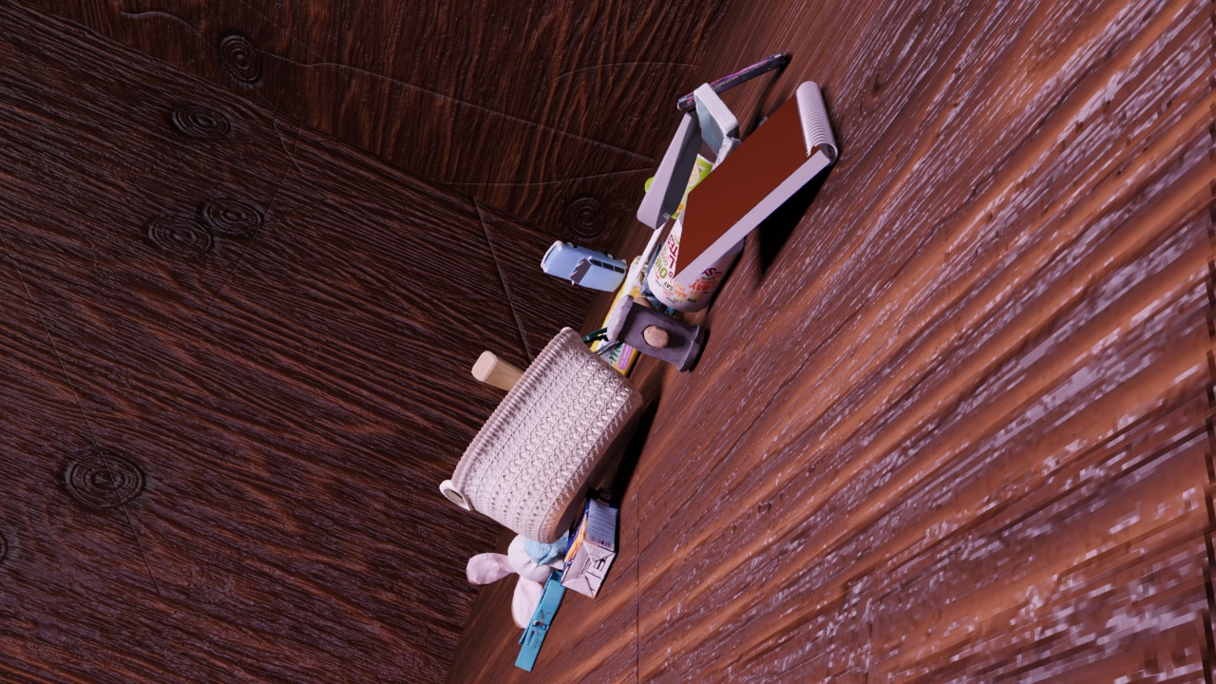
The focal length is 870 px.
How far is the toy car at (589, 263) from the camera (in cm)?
141.7
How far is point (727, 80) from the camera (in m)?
1.168
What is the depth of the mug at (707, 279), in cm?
95.1
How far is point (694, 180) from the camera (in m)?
1.302
